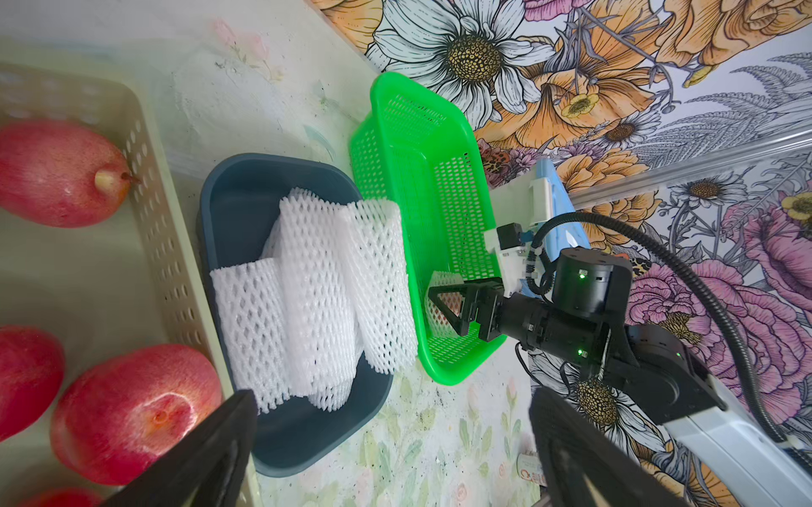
What are the components, in centimeters, of the vector that starts at the fingertips and ends at the red apple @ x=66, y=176? Use camera axes x right, y up, z forward.
[-19.4, 8.8, 7.1]

